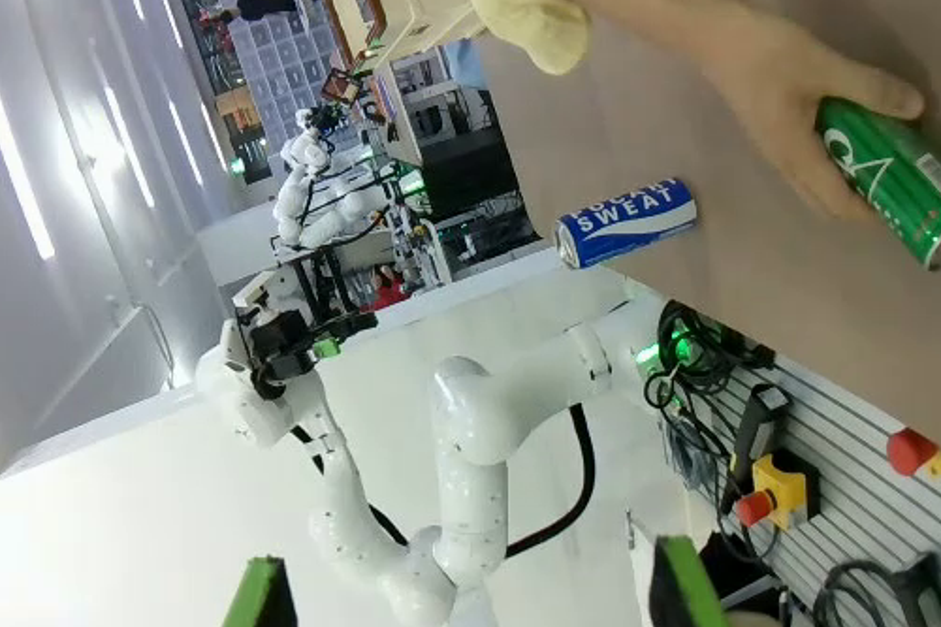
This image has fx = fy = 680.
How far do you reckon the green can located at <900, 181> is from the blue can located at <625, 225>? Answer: about 12.5 inches
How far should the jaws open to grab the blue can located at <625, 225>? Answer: about 2.0 inches
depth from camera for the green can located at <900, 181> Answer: about 11.3 inches
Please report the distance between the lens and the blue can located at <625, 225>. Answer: about 23.5 inches
